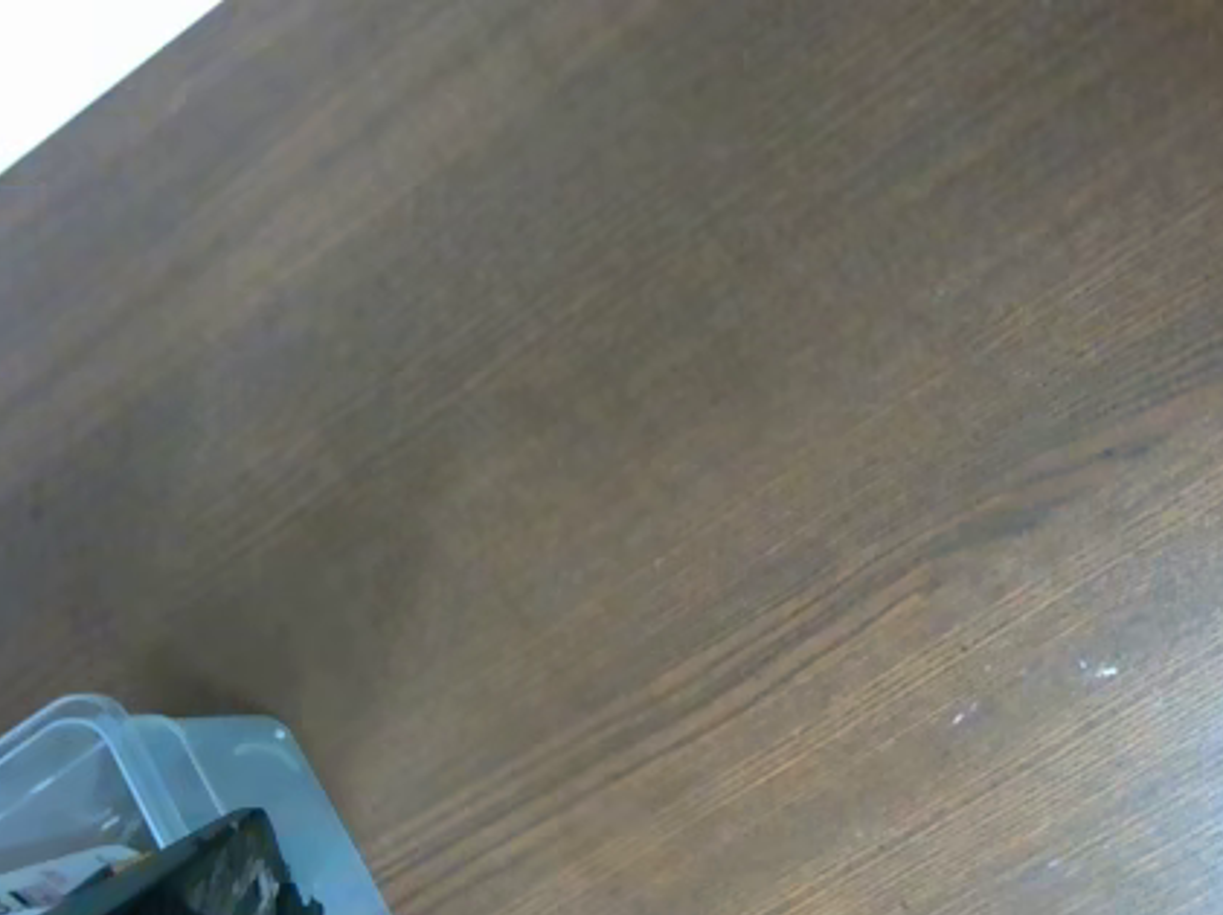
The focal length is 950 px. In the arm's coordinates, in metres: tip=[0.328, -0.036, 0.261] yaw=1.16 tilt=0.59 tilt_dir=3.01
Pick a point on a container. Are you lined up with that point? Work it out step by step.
Container: pixel (100, 774)
Spot straight below the gripper: (866, 709)
Offset right in the picture: about -0.264 m
Offset up in the picture: about -0.023 m
Picture right, in the arm's axes = (cos(yaw), sin(yaw)) = (cos(1.16), sin(1.16)) = (0.399, 0.917)
Picture up, in the arm's axes = (-sin(yaw), cos(yaw)) = (-0.917, 0.399)
Move = offset right * picture right + offset up * picture up = -0.264 * (0.399, 0.917) + (-0.023) * (-0.917, 0.399) = (-0.084, -0.251) m
Goal = tip + move = (0.328, -0.036) + (-0.084, -0.251) = (0.244, -0.287) m
Distance to move = sqrt((-0.084)^2 + (-0.251)^2) = 0.265 m
Lined up (within 0.02 m)? 0.265 >= 0.02, so no
